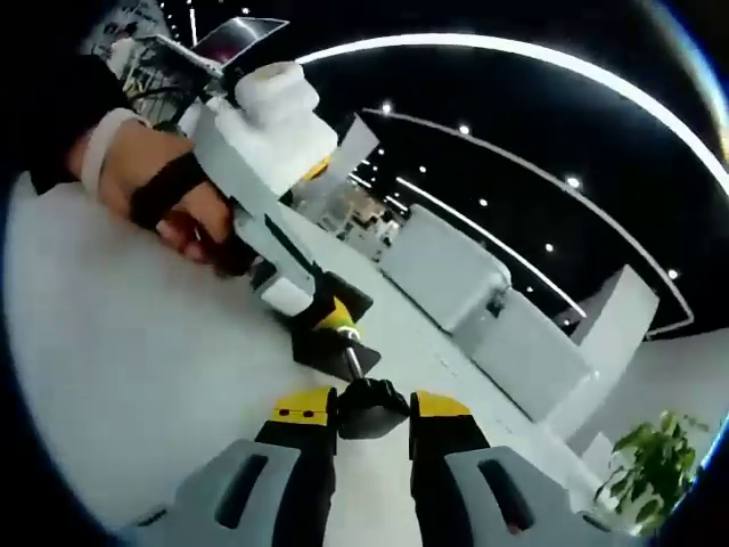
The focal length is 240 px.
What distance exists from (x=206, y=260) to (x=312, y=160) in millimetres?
102

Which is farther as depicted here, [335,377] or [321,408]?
[335,377]

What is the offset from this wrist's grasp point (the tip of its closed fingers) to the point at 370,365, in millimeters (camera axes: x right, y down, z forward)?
(-14, 6, 28)

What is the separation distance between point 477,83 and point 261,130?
302.5cm

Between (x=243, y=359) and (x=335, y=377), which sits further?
(x=335, y=377)

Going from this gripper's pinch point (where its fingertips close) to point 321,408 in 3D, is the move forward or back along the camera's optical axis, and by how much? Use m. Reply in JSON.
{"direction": "back", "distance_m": 0.043}

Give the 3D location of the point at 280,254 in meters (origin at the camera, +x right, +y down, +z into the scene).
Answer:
(-0.056, -0.012, 0.135)

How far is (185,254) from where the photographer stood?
129 mm

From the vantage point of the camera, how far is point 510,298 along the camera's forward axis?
25.00 inches

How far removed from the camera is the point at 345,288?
18.4 cm

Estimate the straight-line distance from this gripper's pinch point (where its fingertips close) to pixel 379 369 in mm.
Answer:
99

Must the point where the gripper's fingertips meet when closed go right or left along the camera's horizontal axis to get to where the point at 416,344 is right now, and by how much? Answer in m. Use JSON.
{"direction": "right", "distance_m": 0.058}

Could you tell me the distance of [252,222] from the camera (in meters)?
0.12

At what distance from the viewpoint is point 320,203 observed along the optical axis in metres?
3.15

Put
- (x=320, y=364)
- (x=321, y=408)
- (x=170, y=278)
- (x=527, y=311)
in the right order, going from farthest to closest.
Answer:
(x=527, y=311) → (x=320, y=364) → (x=170, y=278) → (x=321, y=408)

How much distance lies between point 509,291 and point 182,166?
0.77 m

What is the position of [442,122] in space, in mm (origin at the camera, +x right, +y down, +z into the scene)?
(1006, -2289, 2976)

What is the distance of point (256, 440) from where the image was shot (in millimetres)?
60

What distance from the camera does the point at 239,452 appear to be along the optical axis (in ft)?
0.16

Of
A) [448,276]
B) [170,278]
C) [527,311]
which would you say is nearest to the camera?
[170,278]

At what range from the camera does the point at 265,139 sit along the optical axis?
3.68 inches

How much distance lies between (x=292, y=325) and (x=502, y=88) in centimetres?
292.8

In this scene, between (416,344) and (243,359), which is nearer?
(243,359)

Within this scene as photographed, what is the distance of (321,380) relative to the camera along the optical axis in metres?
0.14

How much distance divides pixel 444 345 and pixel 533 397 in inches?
13.42

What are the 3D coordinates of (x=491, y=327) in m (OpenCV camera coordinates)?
(0.349, 0.158, 0.651)

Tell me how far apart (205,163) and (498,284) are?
30.21 inches
